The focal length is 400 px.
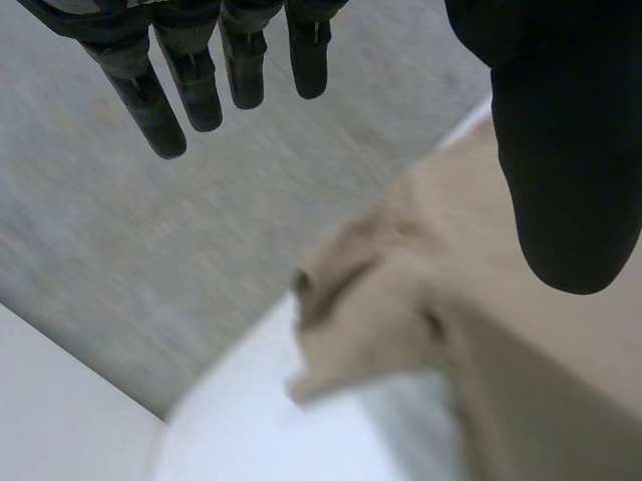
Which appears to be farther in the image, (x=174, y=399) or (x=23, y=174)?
(x=174, y=399)

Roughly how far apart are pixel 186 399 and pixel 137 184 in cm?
36.6

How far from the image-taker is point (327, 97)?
651mm

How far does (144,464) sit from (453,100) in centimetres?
76.4

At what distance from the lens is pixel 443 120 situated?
0.703 m

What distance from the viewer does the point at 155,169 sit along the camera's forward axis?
0.612 meters

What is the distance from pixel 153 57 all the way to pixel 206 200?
0.735 feet

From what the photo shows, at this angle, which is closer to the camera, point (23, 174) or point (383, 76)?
point (23, 174)

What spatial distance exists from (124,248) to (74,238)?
0.073 meters

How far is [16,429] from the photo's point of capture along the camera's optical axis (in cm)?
45.0

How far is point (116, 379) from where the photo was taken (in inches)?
25.86

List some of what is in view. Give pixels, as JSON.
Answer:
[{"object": "crumpled leg hem", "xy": [371, 312]}]

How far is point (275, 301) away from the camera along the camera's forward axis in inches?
27.22

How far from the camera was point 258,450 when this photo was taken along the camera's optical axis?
1.303 ft

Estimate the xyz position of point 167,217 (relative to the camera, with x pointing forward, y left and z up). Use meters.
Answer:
(0.629, 0.248, 0.042)

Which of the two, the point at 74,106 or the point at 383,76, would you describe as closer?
the point at 74,106

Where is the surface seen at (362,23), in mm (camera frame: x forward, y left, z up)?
(642, -67, 362)

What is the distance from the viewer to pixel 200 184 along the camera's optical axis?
24.82 inches
